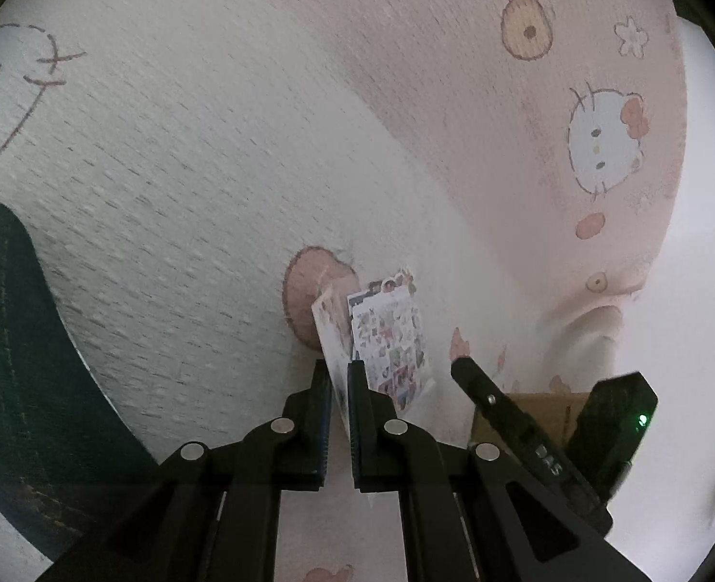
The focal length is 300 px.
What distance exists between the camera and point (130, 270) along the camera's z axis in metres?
0.08

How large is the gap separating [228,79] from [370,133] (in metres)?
0.11

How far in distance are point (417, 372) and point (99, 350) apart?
0.21m

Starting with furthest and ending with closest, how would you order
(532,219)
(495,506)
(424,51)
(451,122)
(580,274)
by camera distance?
(580,274), (532,219), (451,122), (424,51), (495,506)

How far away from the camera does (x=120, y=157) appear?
0.07 metres

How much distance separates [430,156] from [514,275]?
11.45 inches

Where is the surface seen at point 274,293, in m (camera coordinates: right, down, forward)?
(-0.039, 0.001, 0.135)

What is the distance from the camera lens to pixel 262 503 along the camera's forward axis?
5.0cm

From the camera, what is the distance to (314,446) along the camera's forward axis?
74 millimetres

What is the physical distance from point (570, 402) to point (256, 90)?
412 mm

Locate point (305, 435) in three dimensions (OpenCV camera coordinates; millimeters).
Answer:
(-15, 42, 77)

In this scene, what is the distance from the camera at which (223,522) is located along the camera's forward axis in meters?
0.04

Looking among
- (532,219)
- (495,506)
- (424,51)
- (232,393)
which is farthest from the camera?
(532,219)

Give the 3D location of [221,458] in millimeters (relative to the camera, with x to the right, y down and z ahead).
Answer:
(-38, 47, 67)

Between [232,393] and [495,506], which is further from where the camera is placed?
[232,393]

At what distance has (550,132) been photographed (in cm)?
22.1

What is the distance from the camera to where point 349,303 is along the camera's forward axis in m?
0.17

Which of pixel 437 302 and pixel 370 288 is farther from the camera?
pixel 437 302

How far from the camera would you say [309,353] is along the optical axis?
14.8 centimetres

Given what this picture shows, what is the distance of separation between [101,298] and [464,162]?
28.9 cm

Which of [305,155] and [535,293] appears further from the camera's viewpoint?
[535,293]

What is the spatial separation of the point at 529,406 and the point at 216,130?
409mm

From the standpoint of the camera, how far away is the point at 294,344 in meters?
0.14
